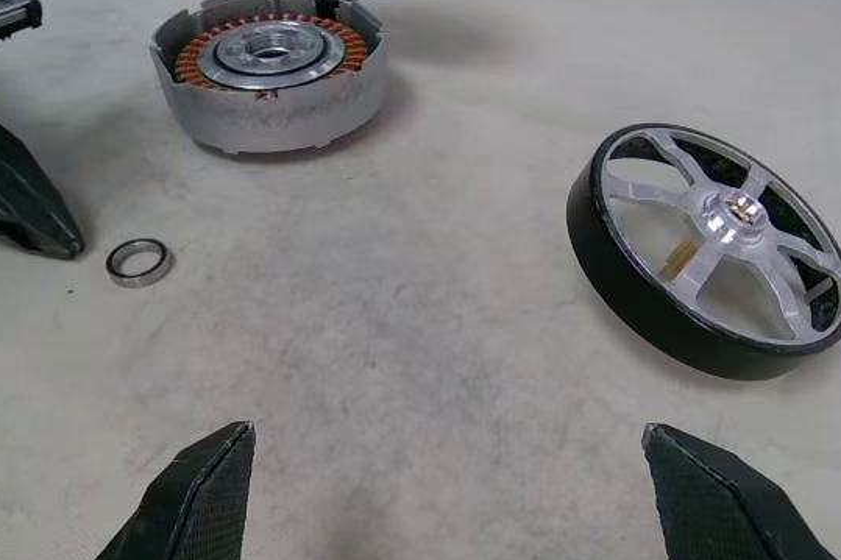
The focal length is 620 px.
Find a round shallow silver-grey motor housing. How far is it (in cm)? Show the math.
Position in the image: (281, 97)
Edges: (157, 76), (385, 66)
Size in pixels = sqrt((385 - 157)^2 + (76 - 66)^2) = 228 px
Physical size: about 7.8 cm
Distance = focal length * physical size / size in pixels = 620 * 7.8 / 228 = 21.2 cm
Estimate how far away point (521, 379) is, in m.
0.15
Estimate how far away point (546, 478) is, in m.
0.13
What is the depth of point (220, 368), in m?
0.15
